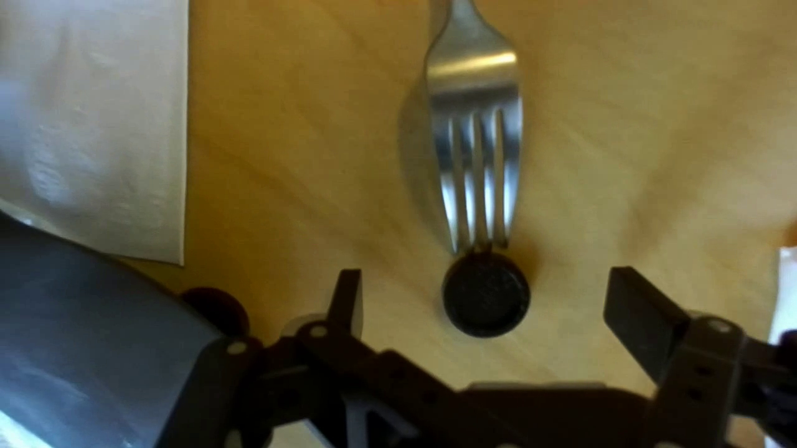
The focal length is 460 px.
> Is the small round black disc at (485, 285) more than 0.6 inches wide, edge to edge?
Yep
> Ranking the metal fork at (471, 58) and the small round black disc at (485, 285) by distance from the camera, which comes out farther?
The small round black disc
